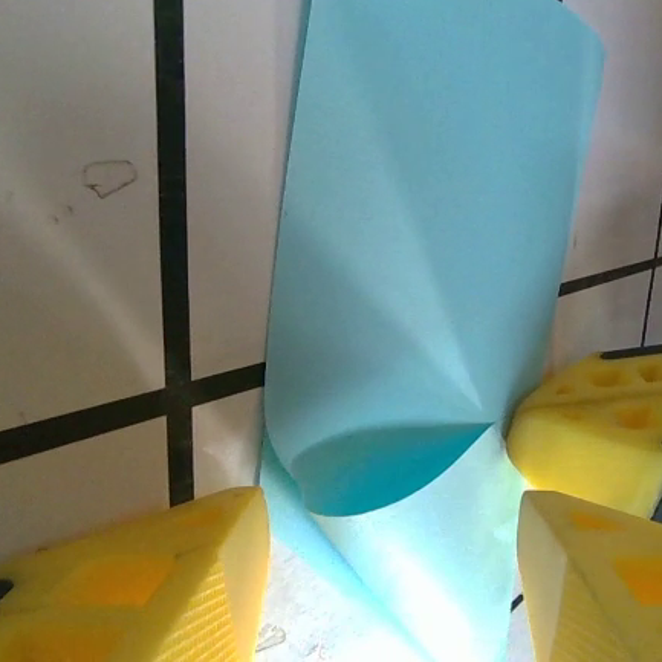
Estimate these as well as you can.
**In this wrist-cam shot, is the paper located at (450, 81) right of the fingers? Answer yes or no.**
yes

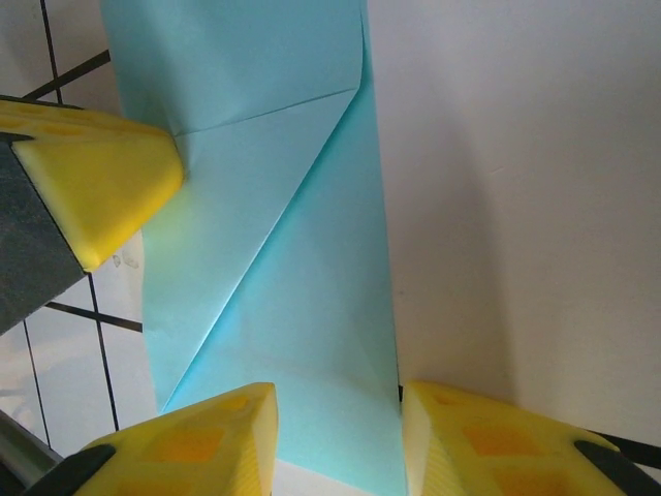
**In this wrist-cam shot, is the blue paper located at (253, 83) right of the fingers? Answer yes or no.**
no

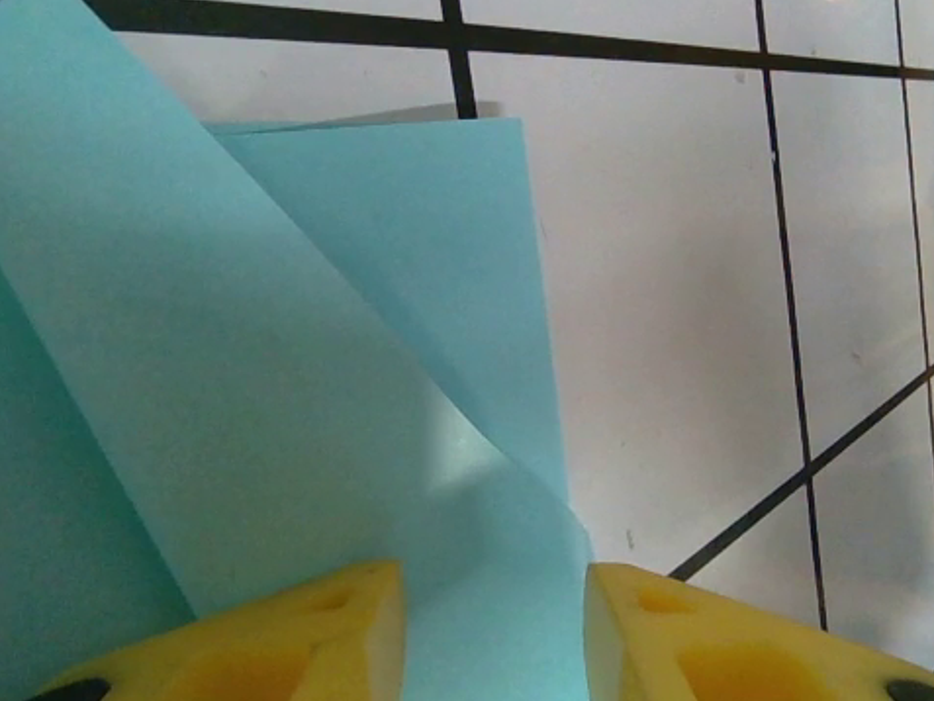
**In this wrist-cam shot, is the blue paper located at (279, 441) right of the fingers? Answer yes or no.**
no

